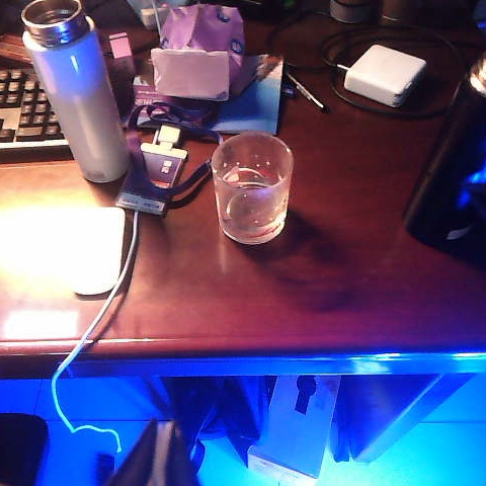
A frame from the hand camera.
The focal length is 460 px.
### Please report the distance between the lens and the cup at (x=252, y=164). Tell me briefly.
488 millimetres or so.

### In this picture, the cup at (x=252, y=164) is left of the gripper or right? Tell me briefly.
Right, that's it.

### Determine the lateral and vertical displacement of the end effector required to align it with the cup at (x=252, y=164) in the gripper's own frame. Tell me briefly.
It's 53 millimetres to the right and 83 millimetres down.

